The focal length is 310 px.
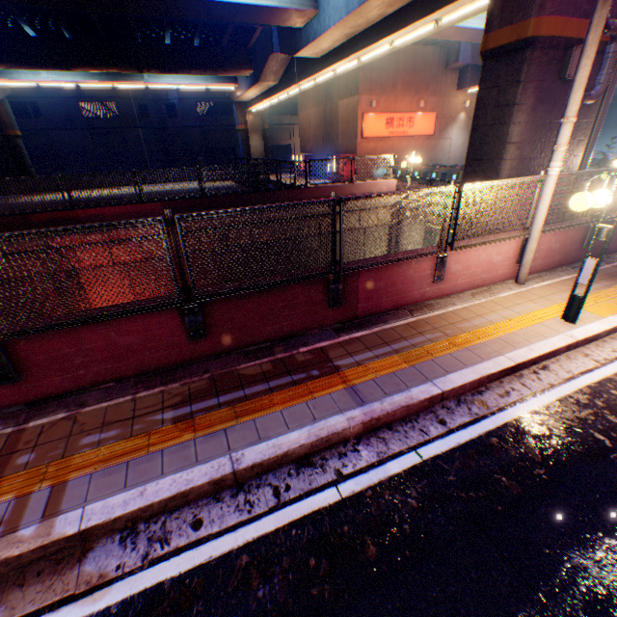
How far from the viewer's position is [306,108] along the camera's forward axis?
30016 mm

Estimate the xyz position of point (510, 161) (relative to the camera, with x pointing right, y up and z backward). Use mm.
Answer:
(5012, 3649, -7656)

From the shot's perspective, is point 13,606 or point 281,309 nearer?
point 13,606

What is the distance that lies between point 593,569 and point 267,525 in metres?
2.74

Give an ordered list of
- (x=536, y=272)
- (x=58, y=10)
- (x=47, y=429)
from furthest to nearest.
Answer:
(x=58, y=10), (x=536, y=272), (x=47, y=429)

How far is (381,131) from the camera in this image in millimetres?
23531

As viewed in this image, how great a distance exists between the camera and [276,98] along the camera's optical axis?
949 inches

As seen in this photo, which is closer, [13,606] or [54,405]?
[13,606]

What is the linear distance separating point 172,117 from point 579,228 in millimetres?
46373

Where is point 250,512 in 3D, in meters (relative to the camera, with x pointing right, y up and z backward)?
(-0.57, -1.99, -3.01)

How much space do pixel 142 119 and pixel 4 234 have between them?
145 feet

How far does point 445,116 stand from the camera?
82.9 ft

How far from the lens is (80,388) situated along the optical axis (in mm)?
4340

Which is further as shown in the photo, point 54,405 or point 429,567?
point 54,405

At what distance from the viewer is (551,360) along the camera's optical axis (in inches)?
191

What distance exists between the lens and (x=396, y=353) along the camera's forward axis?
486cm

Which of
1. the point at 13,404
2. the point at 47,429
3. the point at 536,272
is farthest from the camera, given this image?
the point at 536,272

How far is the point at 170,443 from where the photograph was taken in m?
3.51

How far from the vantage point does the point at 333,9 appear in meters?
11.7

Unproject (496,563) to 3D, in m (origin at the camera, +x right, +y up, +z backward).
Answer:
(1.58, -2.13, -2.58)

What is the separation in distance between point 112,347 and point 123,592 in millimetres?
2775

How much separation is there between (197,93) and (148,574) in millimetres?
47344

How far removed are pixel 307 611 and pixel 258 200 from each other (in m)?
14.5
